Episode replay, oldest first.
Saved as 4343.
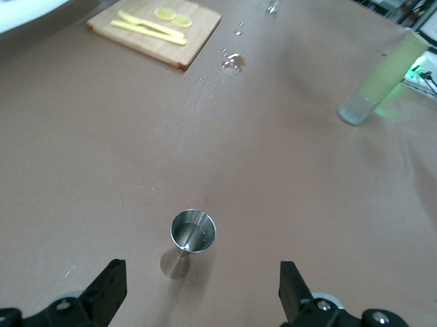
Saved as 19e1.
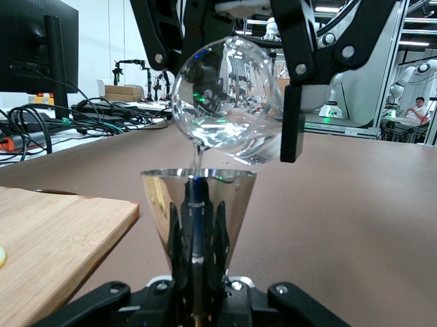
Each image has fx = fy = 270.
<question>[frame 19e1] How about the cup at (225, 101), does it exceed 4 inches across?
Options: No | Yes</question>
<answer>No</answer>
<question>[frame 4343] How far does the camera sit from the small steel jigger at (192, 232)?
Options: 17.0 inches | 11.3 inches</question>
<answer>11.3 inches</answer>
